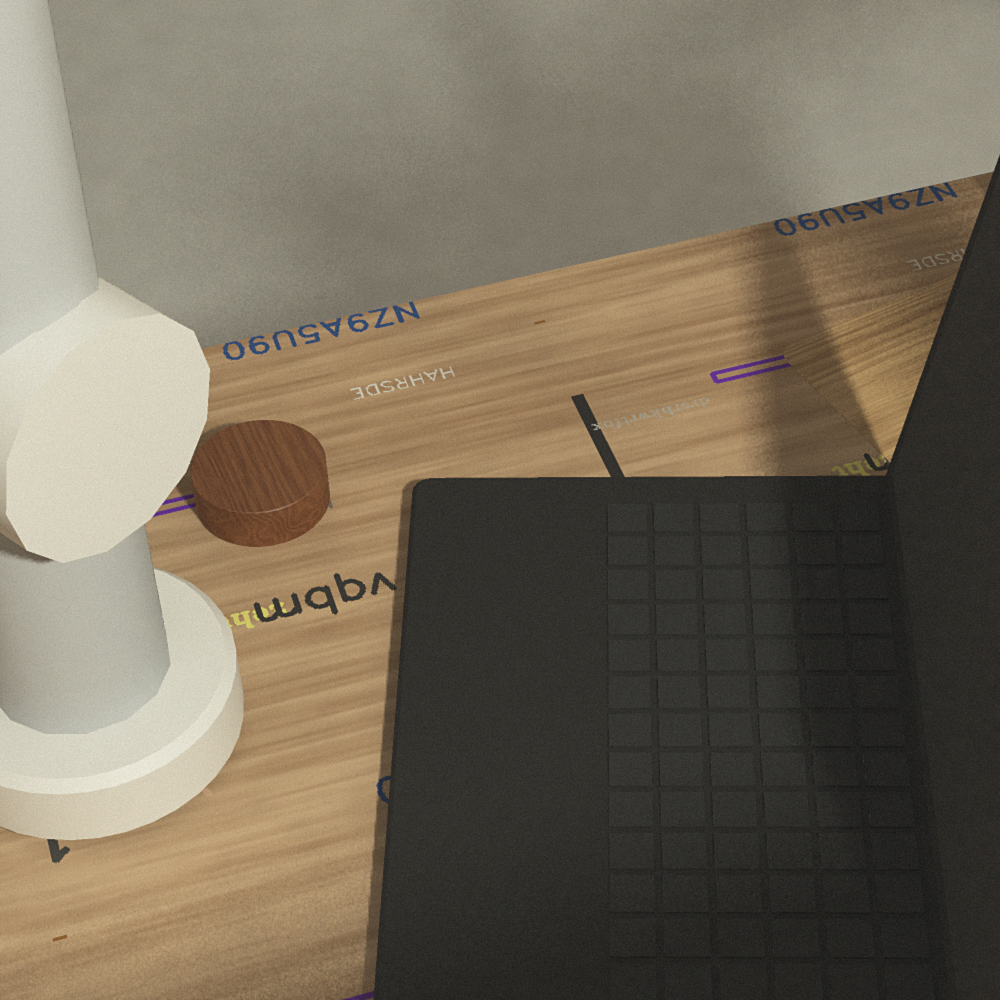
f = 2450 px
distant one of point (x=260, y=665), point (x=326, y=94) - Point (x=326, y=94)
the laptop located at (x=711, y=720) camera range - 93 centimeters
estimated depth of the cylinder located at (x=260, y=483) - 102 centimeters
